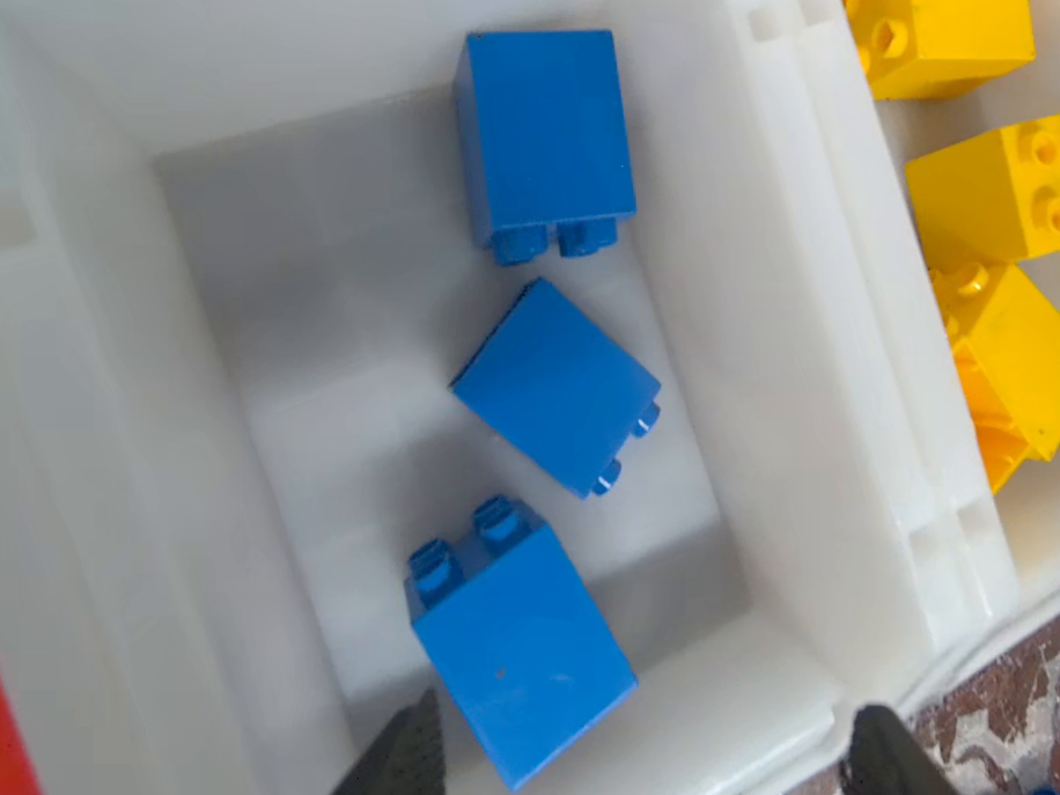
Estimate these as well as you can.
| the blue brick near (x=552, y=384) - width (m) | 0.04 |
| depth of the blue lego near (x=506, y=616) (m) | 0.15 |
